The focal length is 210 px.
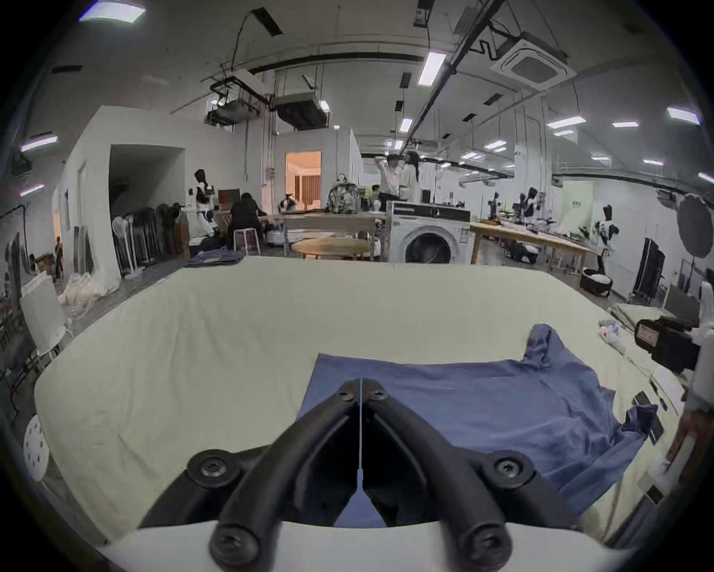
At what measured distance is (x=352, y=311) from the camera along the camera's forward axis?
1.816 ft

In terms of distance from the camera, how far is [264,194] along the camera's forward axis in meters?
5.406

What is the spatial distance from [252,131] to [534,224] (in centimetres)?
740.7

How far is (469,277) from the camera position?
83.3 cm

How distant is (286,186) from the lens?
588.6 centimetres

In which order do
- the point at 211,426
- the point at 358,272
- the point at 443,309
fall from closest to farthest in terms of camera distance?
1. the point at 211,426
2. the point at 443,309
3. the point at 358,272

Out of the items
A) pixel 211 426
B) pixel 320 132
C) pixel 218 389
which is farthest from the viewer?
pixel 320 132

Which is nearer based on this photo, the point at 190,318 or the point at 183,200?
the point at 190,318

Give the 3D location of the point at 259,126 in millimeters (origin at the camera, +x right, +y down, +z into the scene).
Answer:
(-2774, -4525, 4460)

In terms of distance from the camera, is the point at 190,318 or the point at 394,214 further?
the point at 394,214

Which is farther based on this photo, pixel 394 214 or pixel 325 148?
pixel 325 148

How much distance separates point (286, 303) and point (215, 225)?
3587mm

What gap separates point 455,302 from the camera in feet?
2.035

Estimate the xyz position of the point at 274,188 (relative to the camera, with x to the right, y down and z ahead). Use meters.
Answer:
(-2.576, -3.050, 5.798)

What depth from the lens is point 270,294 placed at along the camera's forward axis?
0.616 meters

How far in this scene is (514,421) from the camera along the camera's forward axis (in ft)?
0.780

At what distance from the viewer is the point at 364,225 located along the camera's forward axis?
5.160 ft

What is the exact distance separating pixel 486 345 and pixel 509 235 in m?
1.470

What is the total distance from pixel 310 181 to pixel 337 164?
1020 millimetres

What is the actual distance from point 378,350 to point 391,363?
47 mm

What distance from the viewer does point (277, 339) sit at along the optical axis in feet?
1.397

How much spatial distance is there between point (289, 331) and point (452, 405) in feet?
1.188

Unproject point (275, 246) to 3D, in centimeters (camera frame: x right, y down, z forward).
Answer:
(-153.9, -75.7, 374.2)
